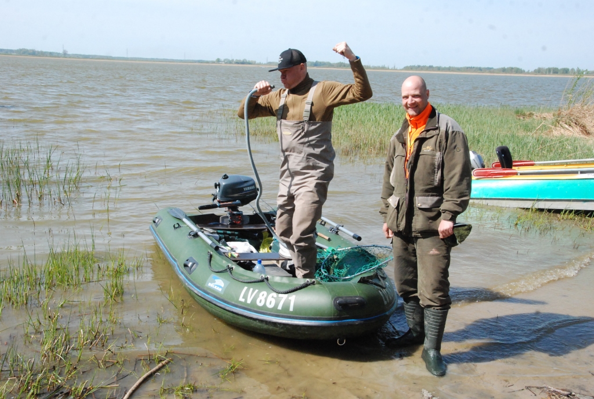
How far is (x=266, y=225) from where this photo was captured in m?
5.37

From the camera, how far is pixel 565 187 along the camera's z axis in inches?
305

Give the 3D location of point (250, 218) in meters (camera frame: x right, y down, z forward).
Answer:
(-0.52, 0.21, 6.04)

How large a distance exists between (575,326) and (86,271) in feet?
14.3

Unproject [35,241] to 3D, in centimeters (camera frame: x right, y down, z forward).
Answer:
(-302, 49, 629)

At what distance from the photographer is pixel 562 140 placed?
1166 centimetres

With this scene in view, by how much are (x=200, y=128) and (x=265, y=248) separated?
987cm

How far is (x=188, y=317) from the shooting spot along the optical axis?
4.61 metres

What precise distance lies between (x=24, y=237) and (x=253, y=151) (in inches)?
251

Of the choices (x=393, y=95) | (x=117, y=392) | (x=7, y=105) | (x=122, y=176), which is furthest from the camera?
(x=393, y=95)

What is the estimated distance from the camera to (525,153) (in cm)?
1074

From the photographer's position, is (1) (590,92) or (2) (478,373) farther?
(1) (590,92)

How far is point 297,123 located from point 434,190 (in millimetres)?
1144

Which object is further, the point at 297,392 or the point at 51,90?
the point at 51,90

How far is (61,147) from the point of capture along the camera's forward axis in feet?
37.3

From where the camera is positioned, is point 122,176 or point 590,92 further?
point 590,92

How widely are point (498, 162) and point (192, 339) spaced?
6215 millimetres

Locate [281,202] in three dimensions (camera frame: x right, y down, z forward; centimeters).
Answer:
(-12, 3, 422)

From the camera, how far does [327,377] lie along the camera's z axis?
3674 millimetres

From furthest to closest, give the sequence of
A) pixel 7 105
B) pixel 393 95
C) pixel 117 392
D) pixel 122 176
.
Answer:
1. pixel 393 95
2. pixel 7 105
3. pixel 122 176
4. pixel 117 392

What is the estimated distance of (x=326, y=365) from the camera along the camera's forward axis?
12.6 feet

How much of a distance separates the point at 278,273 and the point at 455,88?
40.0 meters

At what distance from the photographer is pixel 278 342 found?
4188mm
